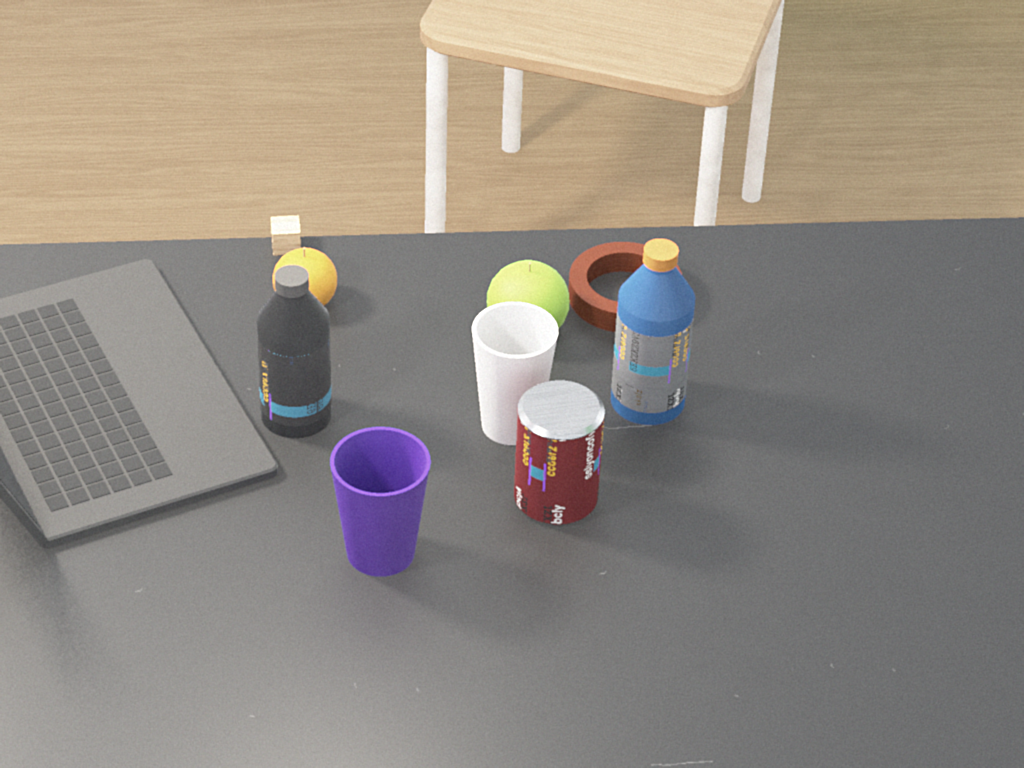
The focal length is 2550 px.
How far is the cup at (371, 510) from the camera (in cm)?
218.6
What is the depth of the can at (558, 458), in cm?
224.7
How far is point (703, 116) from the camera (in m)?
4.014
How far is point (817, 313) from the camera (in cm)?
244.8
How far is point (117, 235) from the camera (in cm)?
374.7
